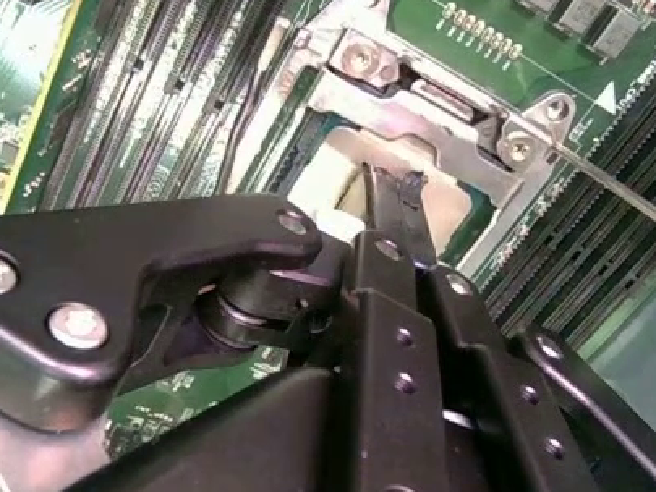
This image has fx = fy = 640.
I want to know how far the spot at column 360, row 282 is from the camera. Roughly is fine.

approx. 0.11 meters

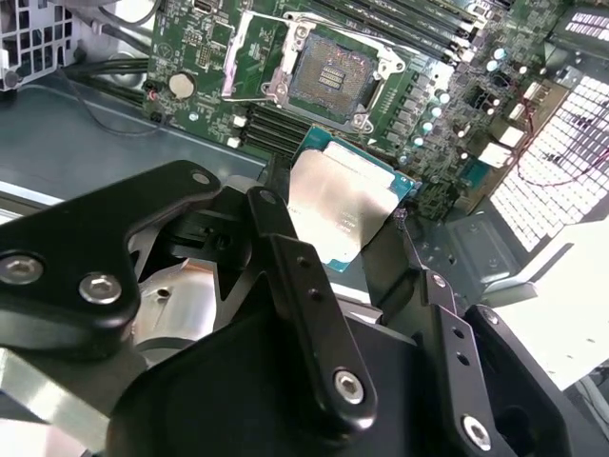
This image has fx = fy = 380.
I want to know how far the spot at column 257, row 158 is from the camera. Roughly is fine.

approx. 0.35 meters

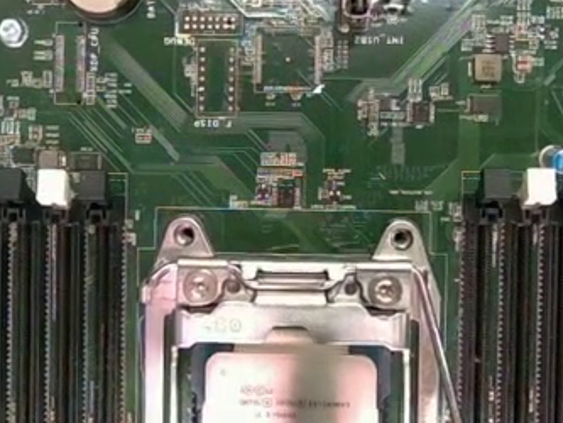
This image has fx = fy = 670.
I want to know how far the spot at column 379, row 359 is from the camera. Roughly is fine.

approx. 0.17 meters

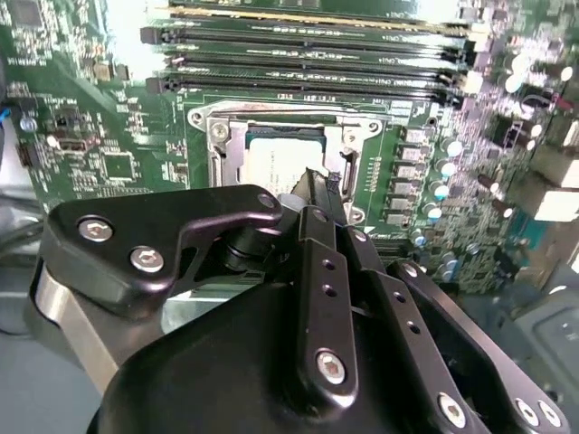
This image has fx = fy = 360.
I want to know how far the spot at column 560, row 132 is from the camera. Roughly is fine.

approx. 0.19 meters

